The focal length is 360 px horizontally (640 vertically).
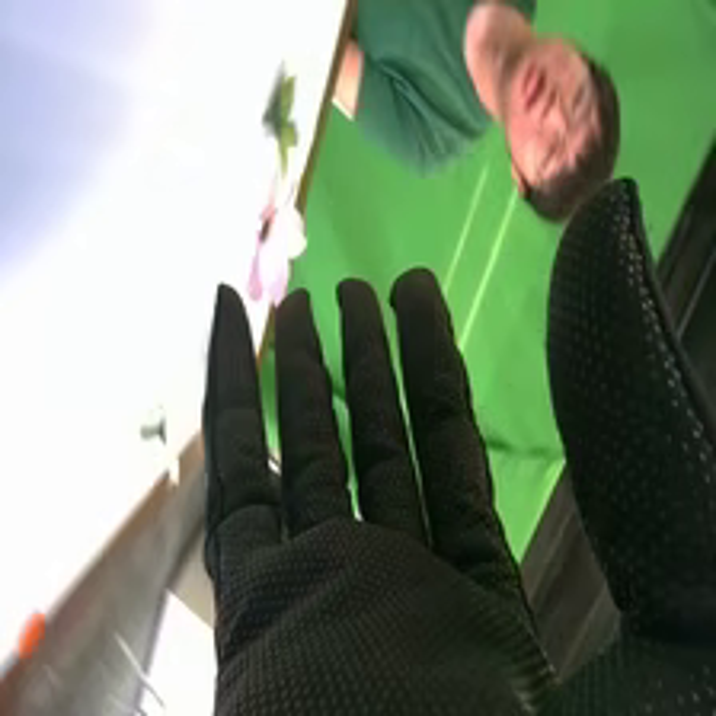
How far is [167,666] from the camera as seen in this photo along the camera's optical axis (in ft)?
8.941

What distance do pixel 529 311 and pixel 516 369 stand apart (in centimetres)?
13.8

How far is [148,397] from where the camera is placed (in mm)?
234

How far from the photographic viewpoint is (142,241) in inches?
7.09

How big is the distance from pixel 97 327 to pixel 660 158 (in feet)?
5.286

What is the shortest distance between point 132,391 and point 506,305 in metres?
1.386

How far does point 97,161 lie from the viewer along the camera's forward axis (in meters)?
0.140

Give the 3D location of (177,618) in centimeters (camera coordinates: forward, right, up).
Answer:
(268.7, -138.0, -110.8)

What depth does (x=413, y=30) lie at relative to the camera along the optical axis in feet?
2.642

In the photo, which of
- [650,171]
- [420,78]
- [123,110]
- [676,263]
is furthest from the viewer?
[676,263]

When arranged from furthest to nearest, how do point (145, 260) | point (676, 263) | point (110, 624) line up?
point (676, 263), point (110, 624), point (145, 260)

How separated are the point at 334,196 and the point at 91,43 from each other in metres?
1.345

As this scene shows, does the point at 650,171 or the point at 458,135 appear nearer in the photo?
the point at 458,135

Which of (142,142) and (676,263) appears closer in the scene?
(142,142)

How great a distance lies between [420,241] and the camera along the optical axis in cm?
140.7

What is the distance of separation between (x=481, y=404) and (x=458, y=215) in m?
0.447

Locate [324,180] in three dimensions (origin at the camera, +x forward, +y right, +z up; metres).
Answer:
(1.433, -0.147, 0.391)

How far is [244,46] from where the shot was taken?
22.2 centimetres

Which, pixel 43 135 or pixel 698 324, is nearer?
pixel 43 135

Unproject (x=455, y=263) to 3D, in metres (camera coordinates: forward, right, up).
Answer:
(1.401, 0.364, 0.201)

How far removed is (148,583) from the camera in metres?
2.304

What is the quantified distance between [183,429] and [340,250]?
1.200m

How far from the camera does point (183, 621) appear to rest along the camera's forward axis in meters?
2.694
